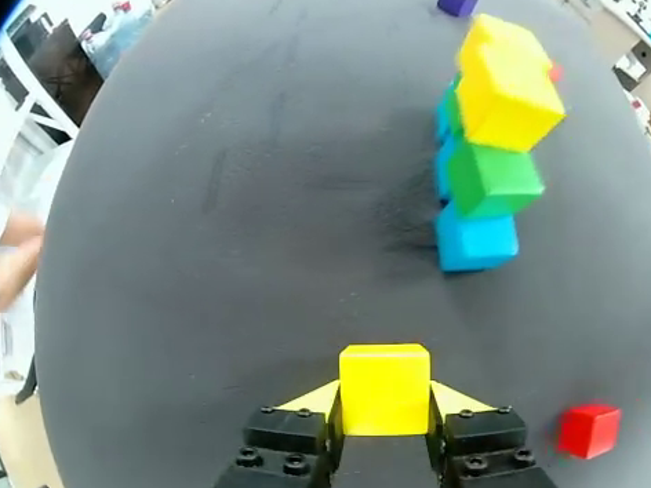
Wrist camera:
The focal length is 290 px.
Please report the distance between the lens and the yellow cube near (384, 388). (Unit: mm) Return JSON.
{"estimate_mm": 90}

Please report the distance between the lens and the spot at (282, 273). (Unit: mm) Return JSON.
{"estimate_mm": 150}

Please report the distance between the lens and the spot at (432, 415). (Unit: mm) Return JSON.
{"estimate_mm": 80}

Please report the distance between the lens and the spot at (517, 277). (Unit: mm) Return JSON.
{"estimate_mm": 145}

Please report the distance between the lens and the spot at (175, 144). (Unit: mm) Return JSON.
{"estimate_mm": 177}

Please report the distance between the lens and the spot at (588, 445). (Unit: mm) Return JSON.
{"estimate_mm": 83}

